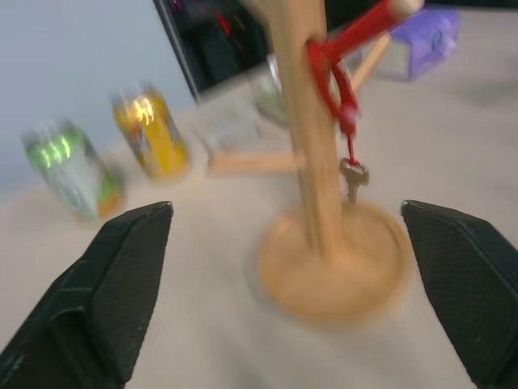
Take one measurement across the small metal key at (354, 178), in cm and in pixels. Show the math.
True span ~ 1.7 cm
Endpoints: (345, 181), (369, 174)
Span in pixels = sqrt((369 - 345)**2 + (181 - 174)**2) = 25 px
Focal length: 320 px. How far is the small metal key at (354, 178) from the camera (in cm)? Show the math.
Distance = focal length * true span / span in pixels = 320 * 1.7 / 25 = 21.8 cm
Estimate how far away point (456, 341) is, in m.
0.073
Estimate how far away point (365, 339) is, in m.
0.224
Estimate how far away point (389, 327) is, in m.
0.226
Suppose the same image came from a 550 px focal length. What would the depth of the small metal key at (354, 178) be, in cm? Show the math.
Distance = focal length * true span / span in pixels = 550 * 1.7 / 25 = 37.4 cm
